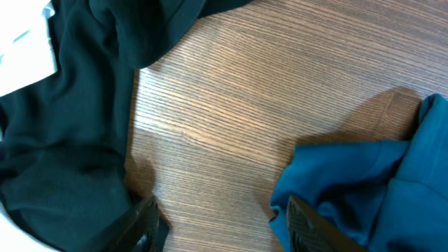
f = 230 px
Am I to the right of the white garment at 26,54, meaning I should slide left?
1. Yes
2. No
1

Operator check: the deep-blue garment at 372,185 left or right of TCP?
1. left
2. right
2

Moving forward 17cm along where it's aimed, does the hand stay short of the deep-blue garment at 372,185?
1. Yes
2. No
2

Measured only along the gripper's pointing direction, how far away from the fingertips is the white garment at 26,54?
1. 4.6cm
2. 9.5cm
2

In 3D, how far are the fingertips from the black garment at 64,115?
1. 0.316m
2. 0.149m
2

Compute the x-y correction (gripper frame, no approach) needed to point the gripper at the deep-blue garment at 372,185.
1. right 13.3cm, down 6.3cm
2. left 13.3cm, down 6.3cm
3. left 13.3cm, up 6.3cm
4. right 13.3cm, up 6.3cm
1

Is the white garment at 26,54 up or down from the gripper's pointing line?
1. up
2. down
1

